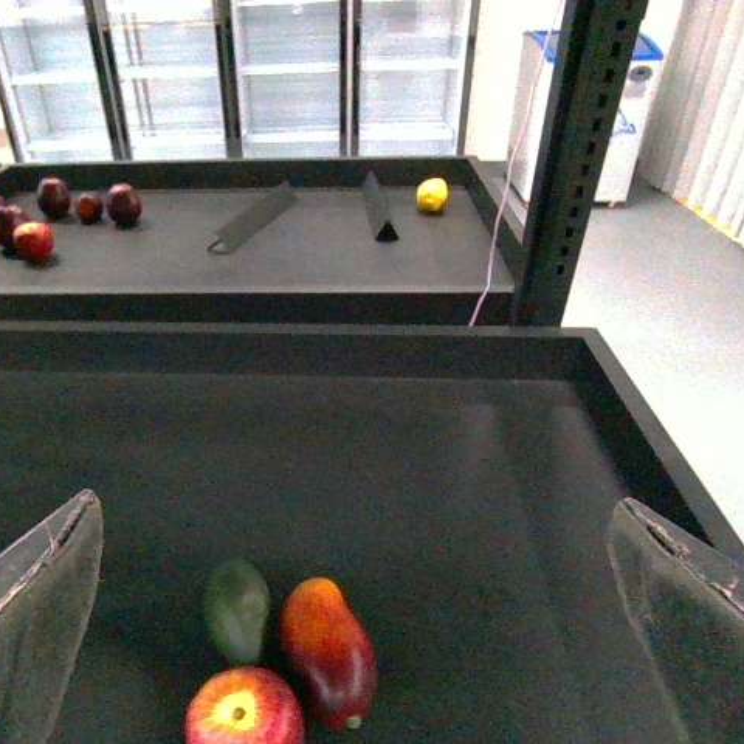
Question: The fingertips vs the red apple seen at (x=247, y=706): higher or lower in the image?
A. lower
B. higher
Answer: B. higher

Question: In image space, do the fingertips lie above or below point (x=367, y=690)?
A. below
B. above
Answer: B. above

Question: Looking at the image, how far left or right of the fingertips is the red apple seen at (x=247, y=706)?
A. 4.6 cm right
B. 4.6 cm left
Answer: B. 4.6 cm left

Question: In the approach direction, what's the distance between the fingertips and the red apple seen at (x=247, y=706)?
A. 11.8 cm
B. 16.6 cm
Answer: B. 16.6 cm

